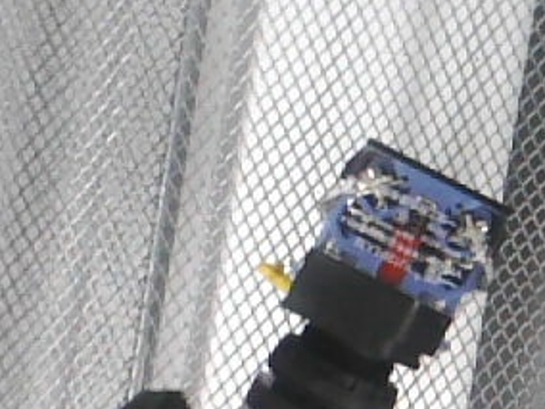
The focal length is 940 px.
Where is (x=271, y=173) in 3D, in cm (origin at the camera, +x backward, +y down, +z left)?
(-30.3, -1.0, 0.0)

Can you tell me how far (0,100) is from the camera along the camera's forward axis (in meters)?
0.301

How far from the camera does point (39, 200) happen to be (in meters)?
0.302

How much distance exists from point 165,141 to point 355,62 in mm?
64

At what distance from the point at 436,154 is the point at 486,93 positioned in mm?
25

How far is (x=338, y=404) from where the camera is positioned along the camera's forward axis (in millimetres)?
181

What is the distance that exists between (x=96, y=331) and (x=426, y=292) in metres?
0.151

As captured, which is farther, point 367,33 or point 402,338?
point 367,33

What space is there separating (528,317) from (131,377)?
12.3 cm

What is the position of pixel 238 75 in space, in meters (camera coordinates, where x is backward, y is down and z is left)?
(-0.306, -0.041, 0.010)

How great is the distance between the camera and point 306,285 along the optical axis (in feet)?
0.593

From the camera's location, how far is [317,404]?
7.21 inches

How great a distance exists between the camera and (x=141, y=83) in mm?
289

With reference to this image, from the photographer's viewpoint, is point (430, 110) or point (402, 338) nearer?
point (402, 338)

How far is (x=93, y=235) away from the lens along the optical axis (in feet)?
0.976

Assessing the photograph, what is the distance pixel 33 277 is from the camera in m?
0.305

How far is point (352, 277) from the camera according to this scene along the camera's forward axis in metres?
0.179

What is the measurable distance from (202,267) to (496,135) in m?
0.103

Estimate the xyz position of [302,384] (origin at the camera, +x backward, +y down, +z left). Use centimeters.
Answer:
(-18.3, 3.5, -0.6)

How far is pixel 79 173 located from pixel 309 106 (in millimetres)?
73

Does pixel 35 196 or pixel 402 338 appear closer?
pixel 402 338
